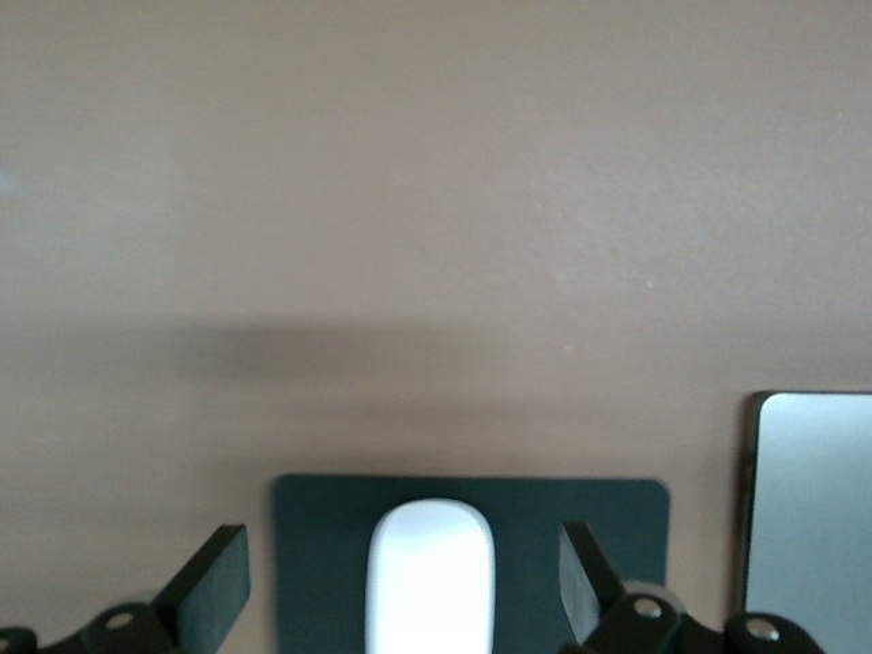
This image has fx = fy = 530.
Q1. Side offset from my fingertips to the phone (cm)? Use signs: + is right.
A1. 20.3

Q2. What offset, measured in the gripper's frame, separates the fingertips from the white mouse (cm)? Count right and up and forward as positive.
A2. 0.5, -7.3, 10.2

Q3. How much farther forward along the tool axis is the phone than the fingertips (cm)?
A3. 10.6

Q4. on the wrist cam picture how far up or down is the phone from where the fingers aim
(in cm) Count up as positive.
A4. -5.8

